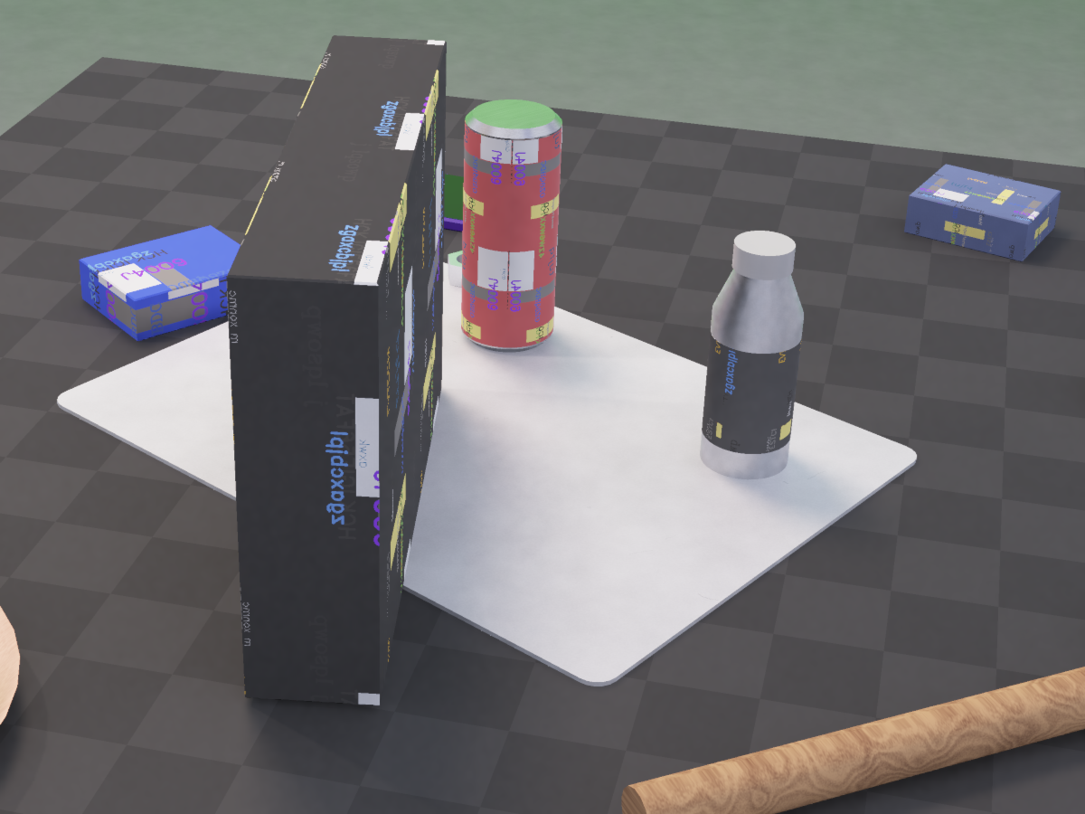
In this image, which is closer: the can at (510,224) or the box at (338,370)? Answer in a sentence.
It's the box.

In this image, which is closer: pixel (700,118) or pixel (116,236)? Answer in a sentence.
It's pixel (116,236).

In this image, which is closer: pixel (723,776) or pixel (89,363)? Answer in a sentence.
It's pixel (723,776).

